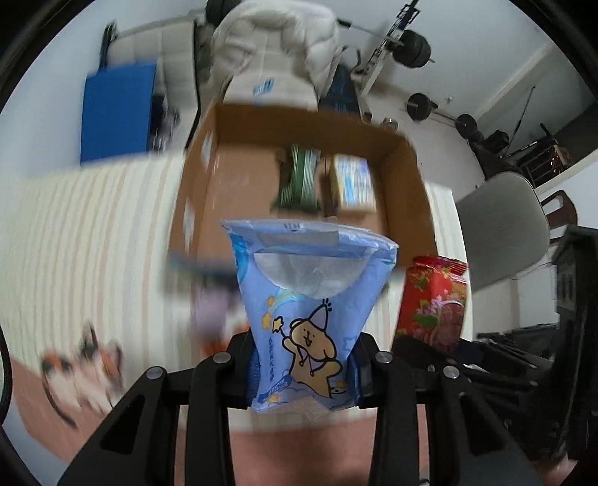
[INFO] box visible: yes
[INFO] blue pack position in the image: (305, 299)
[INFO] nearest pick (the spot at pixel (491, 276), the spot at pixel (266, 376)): spot at pixel (266, 376)
